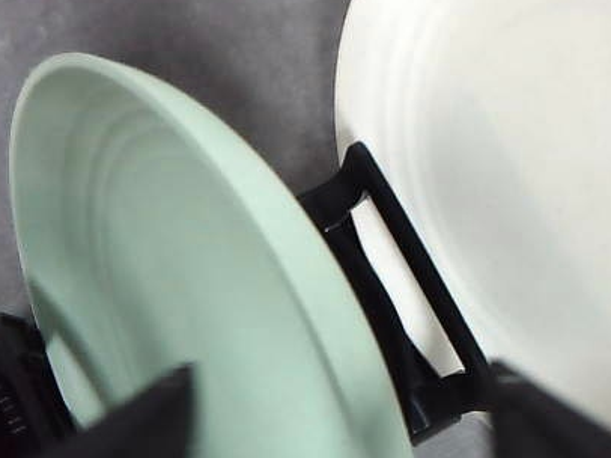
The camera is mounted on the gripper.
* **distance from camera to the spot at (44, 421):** 26.6 cm
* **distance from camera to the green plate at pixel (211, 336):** 21.5 cm
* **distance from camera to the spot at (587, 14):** 19.8 cm
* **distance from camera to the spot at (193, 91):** 33.7 cm
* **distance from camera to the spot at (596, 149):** 21.2 cm
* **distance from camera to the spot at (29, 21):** 34.4 cm
